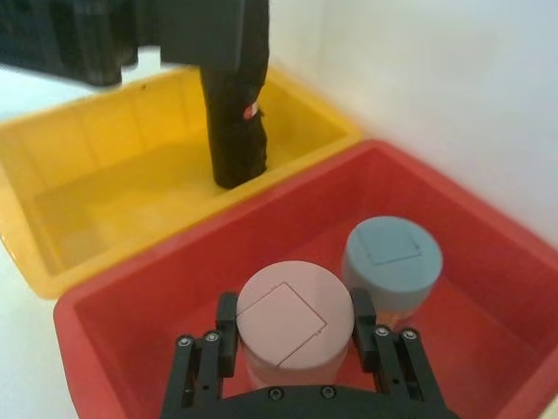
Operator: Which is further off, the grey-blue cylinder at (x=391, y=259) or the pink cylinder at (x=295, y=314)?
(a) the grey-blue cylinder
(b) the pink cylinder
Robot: a
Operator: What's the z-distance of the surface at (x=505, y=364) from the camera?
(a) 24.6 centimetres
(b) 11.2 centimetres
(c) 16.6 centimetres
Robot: a
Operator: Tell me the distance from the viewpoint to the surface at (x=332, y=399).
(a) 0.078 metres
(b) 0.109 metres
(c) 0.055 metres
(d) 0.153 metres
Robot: b
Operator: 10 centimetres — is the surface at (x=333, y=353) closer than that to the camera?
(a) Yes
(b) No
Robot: b
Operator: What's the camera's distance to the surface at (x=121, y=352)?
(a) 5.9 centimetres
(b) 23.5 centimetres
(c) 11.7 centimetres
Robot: b
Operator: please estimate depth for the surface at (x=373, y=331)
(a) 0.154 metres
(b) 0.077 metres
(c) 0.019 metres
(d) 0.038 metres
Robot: a
